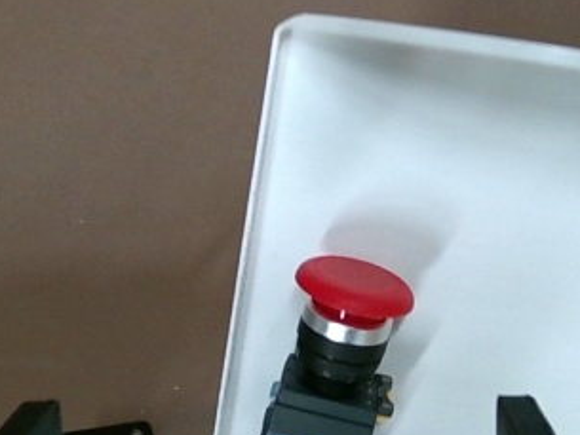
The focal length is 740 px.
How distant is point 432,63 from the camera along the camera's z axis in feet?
0.769

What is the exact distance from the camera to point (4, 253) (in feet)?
1.410

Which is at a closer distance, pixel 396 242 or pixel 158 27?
pixel 396 242

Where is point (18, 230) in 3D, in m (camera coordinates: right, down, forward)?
(-0.153, 0.007, 0.426)

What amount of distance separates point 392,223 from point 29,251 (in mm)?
251

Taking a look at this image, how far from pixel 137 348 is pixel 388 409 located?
0.725ft

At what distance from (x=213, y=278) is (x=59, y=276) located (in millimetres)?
88

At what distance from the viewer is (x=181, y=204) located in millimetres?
414

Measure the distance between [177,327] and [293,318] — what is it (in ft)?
0.586

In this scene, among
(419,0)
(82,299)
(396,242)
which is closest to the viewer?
(396,242)

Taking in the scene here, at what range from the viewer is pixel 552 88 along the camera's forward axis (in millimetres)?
228

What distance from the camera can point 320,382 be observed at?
0.807 ft

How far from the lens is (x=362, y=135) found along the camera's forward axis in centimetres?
25.0

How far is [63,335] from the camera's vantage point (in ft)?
1.437

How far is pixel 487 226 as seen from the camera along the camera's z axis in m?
0.252

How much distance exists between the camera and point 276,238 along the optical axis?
26.1 centimetres

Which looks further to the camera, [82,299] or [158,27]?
[82,299]

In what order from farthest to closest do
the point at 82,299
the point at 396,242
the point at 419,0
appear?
the point at 82,299 > the point at 419,0 > the point at 396,242

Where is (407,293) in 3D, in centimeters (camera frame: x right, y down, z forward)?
(3.9, 2.5, 24.5)

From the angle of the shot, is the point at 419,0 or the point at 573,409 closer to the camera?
the point at 573,409

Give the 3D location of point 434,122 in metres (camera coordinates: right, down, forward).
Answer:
(0.049, -0.032, 0.244)

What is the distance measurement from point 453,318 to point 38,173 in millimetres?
258
